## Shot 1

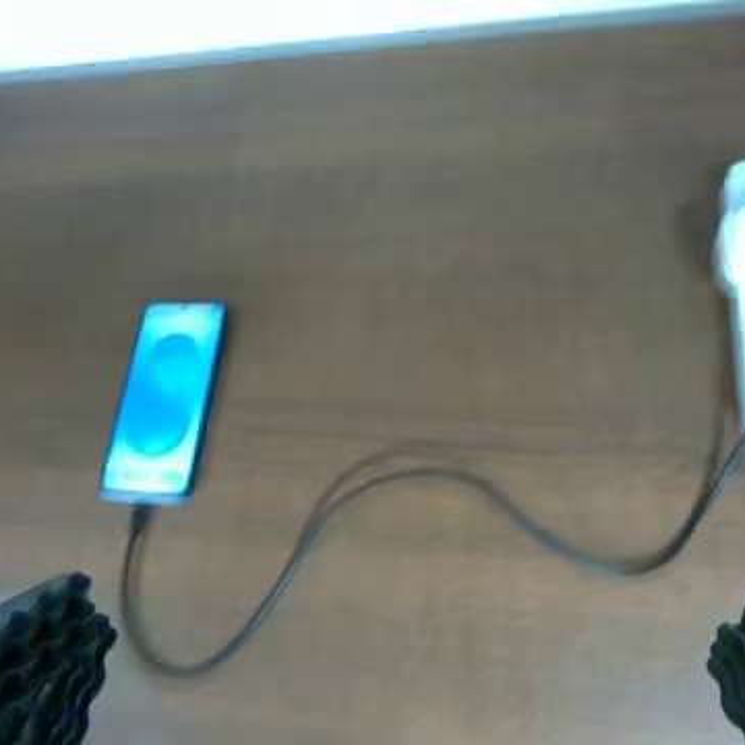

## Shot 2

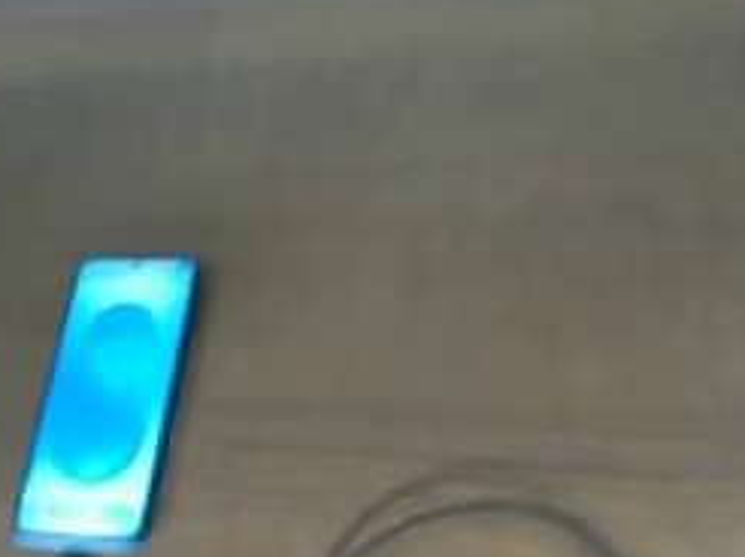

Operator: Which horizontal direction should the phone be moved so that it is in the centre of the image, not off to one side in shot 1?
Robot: Right
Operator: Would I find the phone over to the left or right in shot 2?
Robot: Left
